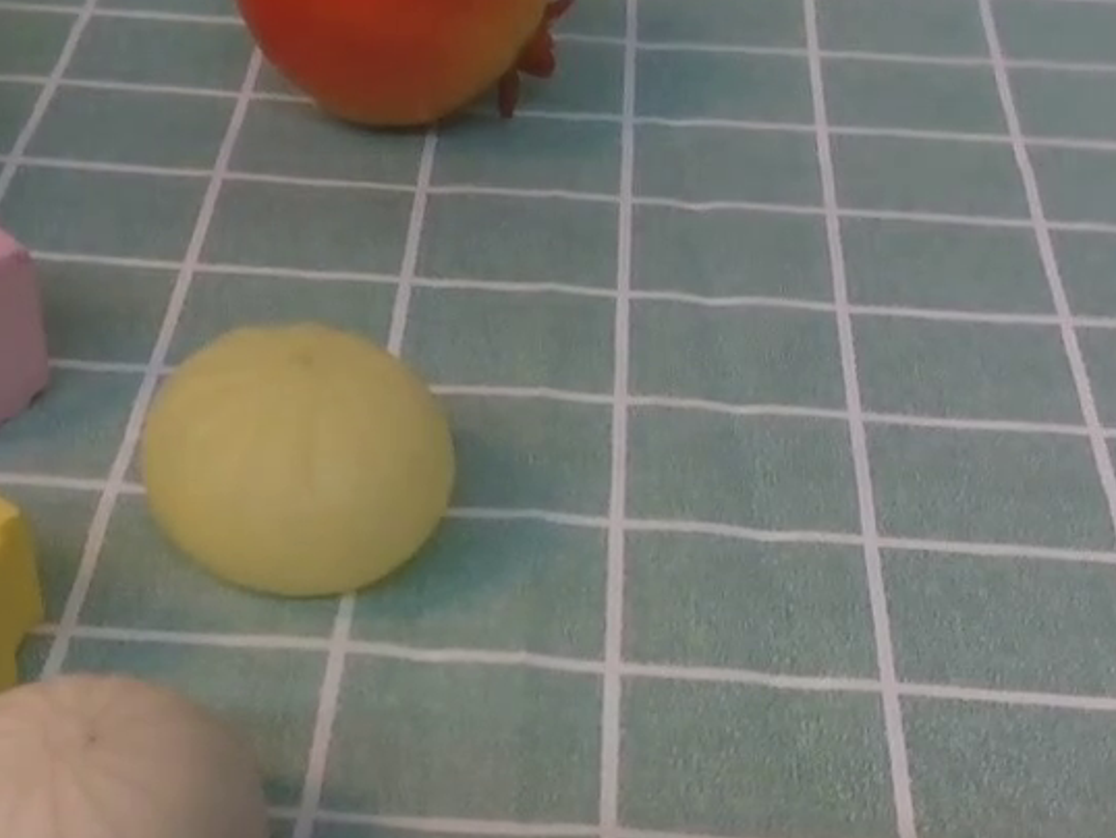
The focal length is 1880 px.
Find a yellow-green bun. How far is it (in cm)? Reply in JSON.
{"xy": [293, 428], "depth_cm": 32.2}
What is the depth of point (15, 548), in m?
0.309
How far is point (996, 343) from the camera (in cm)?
40.4
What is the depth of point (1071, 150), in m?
0.463
